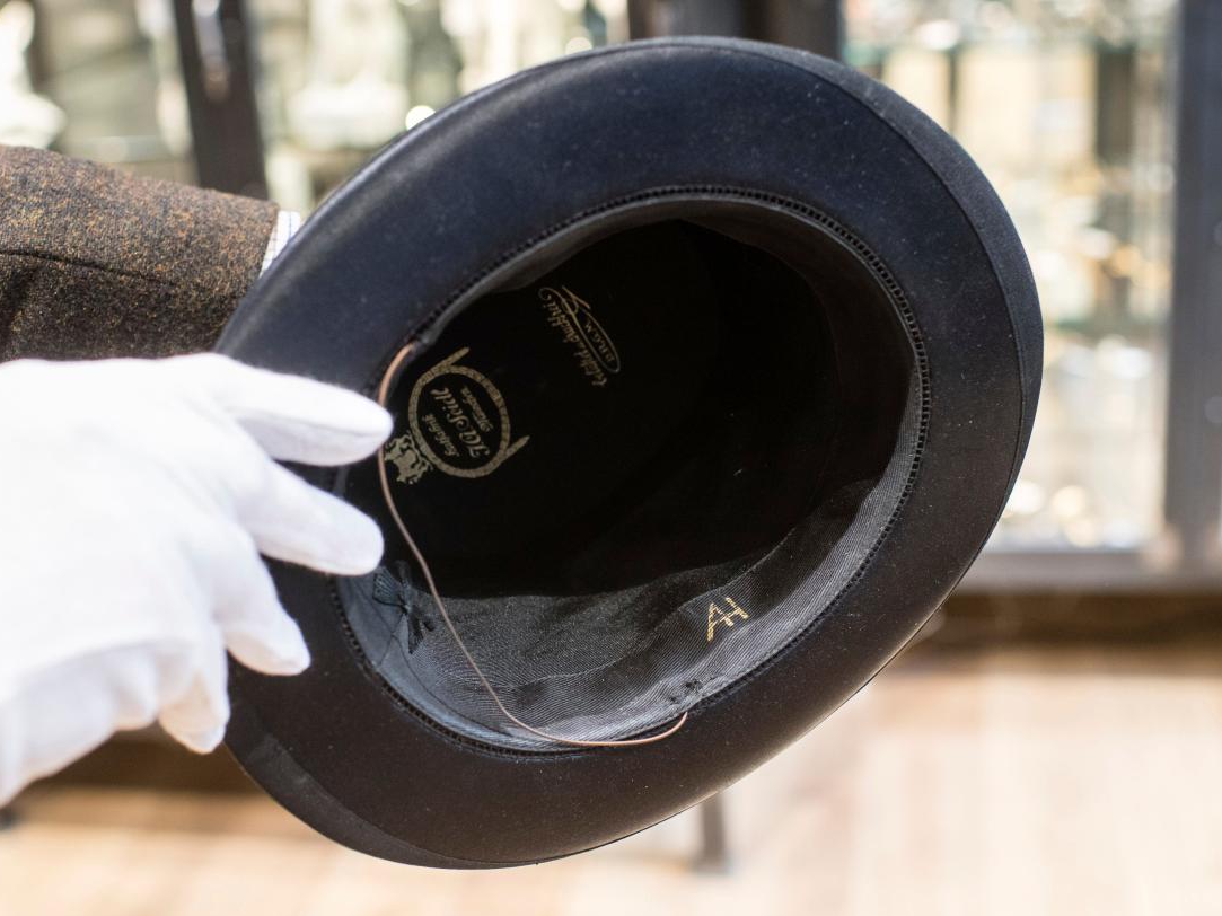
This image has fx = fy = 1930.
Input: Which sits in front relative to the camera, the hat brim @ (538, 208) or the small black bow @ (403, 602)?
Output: The hat brim is nearer.
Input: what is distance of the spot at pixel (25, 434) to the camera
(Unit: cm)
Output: Around 49.9 centimeters.
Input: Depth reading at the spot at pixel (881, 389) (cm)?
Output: It's about 65.9 centimeters away.
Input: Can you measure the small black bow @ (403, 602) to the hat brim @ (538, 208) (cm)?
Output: Roughly 15.8 centimeters in a straight line.
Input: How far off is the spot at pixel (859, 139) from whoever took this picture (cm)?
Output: Approximately 59.1 centimeters.
